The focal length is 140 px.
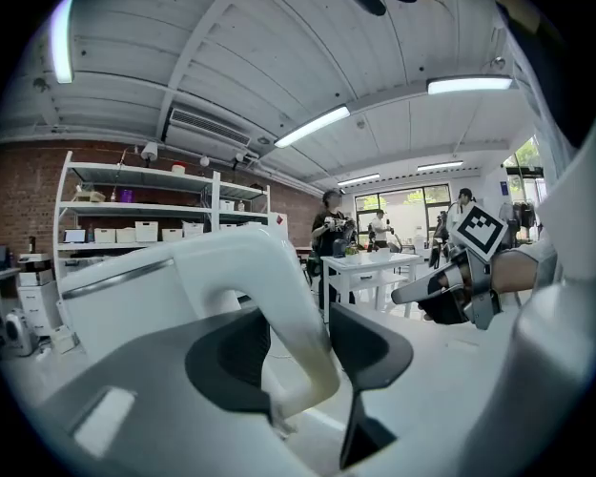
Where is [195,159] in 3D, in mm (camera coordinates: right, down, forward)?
(-1744, -1352, 1986)

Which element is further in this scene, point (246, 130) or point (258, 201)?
point (258, 201)

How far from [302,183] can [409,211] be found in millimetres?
3636

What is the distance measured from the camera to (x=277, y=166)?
11.023ft

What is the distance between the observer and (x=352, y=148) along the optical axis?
8.716 ft

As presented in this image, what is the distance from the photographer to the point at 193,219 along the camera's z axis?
193.1 centimetres

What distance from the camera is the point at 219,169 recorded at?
92.65 inches

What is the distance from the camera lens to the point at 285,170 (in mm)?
3607

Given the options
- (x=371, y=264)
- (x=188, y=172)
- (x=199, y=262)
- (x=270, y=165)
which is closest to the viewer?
(x=199, y=262)

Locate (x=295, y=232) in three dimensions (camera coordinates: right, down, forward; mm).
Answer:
(-80, -175, 4015)

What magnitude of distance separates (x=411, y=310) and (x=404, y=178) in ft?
14.275

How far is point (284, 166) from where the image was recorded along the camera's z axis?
341.0 cm

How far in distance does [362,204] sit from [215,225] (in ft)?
15.745

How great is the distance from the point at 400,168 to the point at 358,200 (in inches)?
72.35

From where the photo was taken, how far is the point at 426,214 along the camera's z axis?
145.67 inches

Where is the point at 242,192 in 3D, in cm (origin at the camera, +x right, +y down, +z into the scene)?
(-93.0, -78.1, 227.8)

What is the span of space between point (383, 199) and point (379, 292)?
4105mm

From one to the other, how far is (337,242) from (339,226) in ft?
0.796

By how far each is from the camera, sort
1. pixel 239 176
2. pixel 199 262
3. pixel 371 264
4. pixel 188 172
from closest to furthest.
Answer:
pixel 199 262
pixel 371 264
pixel 188 172
pixel 239 176

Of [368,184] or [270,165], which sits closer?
[270,165]

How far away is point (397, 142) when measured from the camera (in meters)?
2.261

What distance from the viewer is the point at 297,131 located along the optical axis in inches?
67.06

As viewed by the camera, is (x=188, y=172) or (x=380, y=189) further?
(x=380, y=189)
